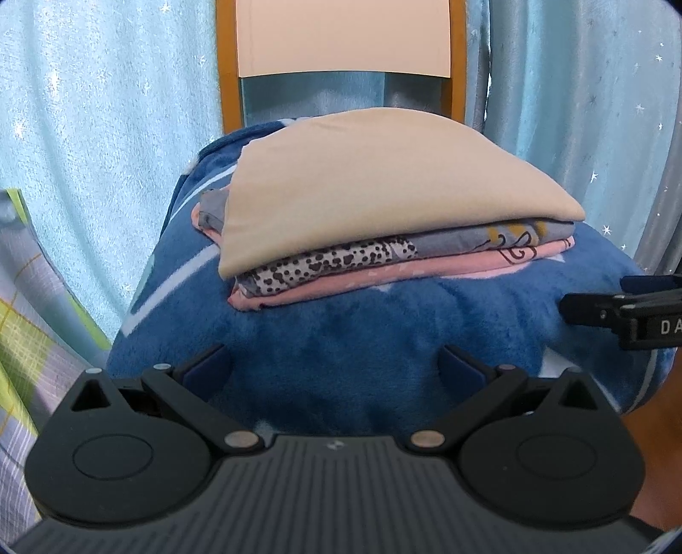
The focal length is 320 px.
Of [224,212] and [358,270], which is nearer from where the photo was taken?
[358,270]

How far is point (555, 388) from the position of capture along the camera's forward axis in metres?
0.069

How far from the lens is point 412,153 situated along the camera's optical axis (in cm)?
23.8

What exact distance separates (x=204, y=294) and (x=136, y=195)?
1.164ft

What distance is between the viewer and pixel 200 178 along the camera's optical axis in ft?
1.196

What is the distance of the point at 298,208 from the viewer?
0.622 ft

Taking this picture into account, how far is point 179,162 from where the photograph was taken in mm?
426

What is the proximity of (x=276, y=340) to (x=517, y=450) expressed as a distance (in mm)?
128

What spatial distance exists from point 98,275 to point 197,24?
44.1 centimetres

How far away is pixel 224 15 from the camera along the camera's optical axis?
1.046 ft

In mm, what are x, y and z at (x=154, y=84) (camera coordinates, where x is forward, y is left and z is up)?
(334, 256, 265)

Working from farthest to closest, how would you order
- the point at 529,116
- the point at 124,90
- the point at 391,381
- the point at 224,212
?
1. the point at 529,116
2. the point at 124,90
3. the point at 224,212
4. the point at 391,381

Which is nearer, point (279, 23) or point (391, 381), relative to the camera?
point (391, 381)

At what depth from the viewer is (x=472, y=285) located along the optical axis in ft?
0.593

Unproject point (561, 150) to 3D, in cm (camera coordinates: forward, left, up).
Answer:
(42.3, -39.9, 21.6)

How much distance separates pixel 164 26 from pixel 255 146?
276mm

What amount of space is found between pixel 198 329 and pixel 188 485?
0.132 metres

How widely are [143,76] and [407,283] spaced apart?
43.9 centimetres

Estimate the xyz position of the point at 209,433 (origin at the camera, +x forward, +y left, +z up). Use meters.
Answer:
(0.061, 0.028, -0.036)

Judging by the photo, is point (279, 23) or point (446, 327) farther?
point (279, 23)

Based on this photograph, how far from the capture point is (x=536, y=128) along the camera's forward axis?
484mm

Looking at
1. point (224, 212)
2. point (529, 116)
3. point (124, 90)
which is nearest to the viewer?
point (224, 212)

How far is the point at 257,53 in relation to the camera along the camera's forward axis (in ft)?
1.212
